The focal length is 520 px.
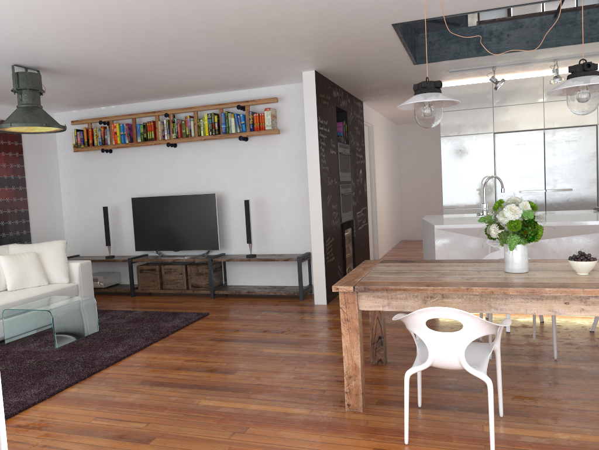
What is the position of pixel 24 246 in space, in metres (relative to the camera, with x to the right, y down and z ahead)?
(-3.00, 0.24, 5.66)

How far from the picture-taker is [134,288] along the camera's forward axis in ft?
21.9

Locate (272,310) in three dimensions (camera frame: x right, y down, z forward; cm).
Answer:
(-29, 91, 551)

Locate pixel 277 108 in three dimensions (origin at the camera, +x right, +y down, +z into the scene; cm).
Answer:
(-26, -140, 621)

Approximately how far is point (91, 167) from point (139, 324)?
2.95 meters

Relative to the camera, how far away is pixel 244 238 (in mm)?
6500

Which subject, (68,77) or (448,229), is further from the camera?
(68,77)

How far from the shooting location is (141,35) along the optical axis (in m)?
3.94

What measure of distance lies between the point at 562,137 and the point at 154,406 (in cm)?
542

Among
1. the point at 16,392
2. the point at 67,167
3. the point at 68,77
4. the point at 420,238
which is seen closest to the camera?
the point at 16,392

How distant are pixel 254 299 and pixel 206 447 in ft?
11.4

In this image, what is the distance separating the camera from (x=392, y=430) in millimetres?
2717

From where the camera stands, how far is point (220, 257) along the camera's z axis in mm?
6349

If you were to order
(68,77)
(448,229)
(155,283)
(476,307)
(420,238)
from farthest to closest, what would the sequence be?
(420,238) → (155,283) → (68,77) → (448,229) → (476,307)

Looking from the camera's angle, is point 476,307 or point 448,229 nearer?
point 476,307

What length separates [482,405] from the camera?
116 inches

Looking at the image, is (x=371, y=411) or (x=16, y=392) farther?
(x=16, y=392)

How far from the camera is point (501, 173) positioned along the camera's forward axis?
639 cm

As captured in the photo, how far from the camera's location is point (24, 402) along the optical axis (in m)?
3.32

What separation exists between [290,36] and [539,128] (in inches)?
141

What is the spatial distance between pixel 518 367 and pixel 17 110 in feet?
15.0

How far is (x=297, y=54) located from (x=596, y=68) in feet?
8.69

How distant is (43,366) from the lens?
4.02 m
